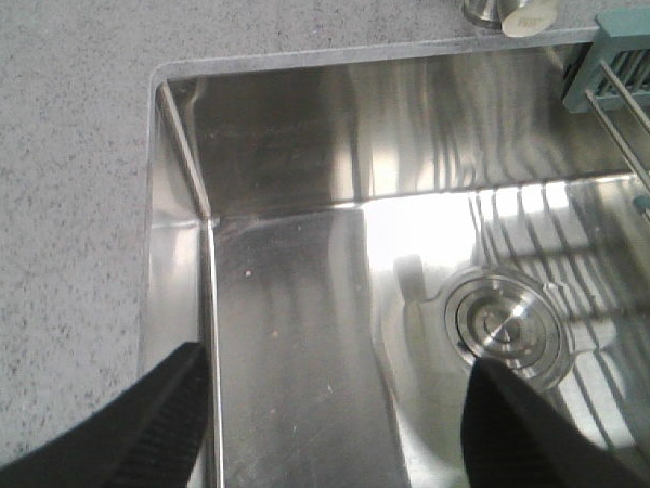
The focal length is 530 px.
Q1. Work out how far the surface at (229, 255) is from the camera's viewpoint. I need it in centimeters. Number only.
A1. 53.8

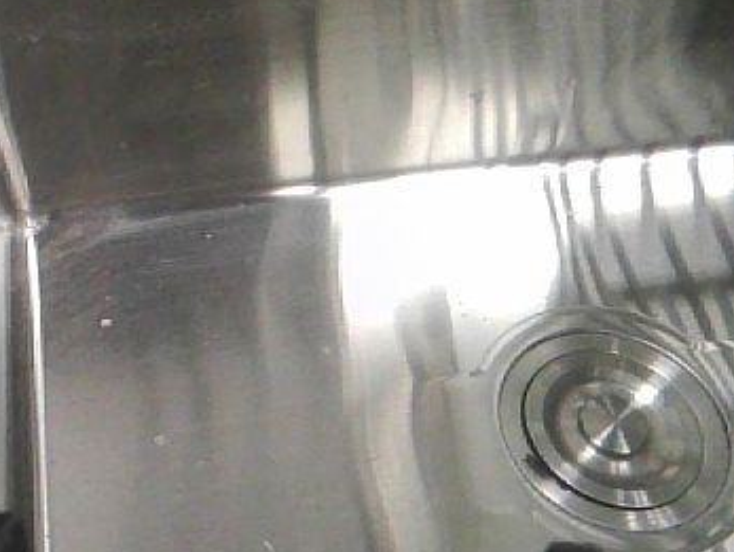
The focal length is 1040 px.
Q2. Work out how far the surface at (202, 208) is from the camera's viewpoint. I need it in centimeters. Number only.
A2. 55.1

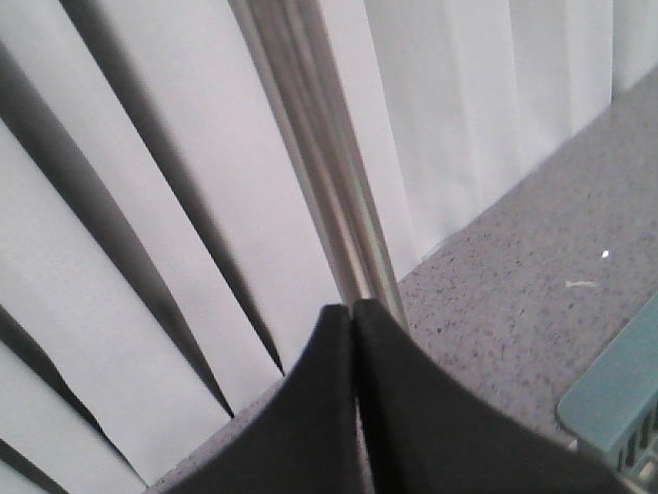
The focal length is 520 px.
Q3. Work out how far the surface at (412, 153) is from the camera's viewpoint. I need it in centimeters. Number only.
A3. 40.3

